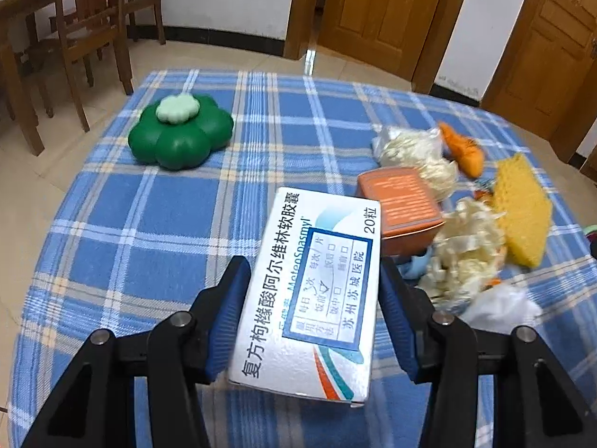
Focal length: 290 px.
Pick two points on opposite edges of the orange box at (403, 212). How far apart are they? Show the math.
True size ≈ 5.9 cm
Edge pixels: (384, 167), (420, 252)
Size in the image = √((420 − 384)² + (252 − 167)²) = 92 px
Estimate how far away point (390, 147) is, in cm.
22.0
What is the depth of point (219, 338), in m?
0.071
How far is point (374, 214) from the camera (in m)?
0.126
